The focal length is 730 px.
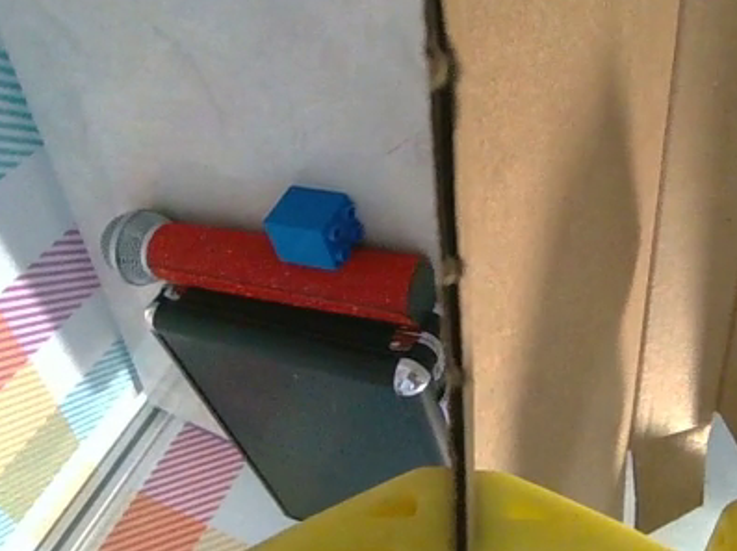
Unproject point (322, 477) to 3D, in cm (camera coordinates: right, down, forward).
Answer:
(-3.4, 15.4, 57.6)

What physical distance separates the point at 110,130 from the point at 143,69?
7.4 cm

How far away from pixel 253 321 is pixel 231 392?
8.6 cm

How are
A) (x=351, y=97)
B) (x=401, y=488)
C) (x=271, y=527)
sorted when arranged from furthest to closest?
1. (x=271, y=527)
2. (x=351, y=97)
3. (x=401, y=488)

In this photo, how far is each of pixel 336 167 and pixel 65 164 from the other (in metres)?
0.231

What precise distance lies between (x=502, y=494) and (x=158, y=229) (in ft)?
1.433

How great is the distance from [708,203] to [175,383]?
0.632 metres

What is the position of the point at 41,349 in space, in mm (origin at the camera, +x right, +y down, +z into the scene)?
(-269, 60, 640)

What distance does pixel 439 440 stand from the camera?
0.454 meters

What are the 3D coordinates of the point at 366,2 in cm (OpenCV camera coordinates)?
(-0.1, -11.8, 30.9)

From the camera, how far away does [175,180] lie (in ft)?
1.579

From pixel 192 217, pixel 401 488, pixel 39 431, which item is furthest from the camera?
pixel 39 431

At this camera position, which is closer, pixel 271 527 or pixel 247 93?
pixel 247 93

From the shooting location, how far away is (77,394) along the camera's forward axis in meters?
0.722

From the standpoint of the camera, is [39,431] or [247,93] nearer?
[247,93]

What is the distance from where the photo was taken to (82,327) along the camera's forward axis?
2.232 feet

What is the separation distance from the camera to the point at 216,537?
82.0cm

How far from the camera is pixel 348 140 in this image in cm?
37.9

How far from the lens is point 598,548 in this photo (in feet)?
0.230

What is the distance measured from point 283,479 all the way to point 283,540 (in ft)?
1.860

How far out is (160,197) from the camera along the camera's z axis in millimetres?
504

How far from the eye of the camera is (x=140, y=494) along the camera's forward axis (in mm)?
842

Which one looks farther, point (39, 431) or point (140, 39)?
point (39, 431)
